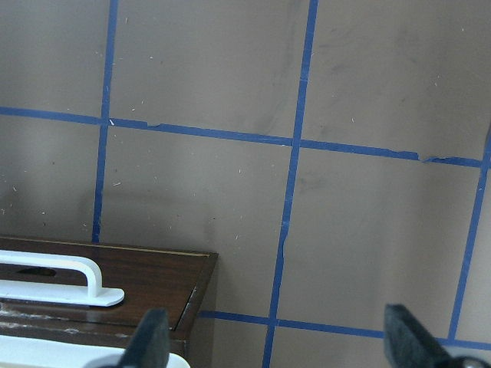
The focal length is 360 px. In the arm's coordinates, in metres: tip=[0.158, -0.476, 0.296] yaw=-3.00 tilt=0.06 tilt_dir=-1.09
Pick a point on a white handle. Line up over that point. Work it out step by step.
White handle: at (94, 294)
Going straight down, the gripper lands at: (263, 218)
Gap right in the picture ≈ -0.149 m
Gap up in the picture ≈ -0.041 m
Picture right, in the arm's axes = (cos(yaw), sin(yaw)) = (cos(-3.00), sin(-3.00)) = (-0.990, -0.141)
Picture up, in the arm's axes = (-sin(yaw), cos(yaw)) = (0.141, -0.990)
Move = gap right × picture right + gap up × picture up = -0.149 × (-0.990, -0.141) + (-0.041) × (0.141, -0.990) = (0.142, 0.062) m
Target = tip + move = (0.158, -0.476) + (0.142, 0.062) = (0.300, -0.414) m
Distance to move = √(0.142² + 0.062²) = 0.155 m
Lined up to begin with (within 0.02 m)? 0.155 ≥ 0.02, so no
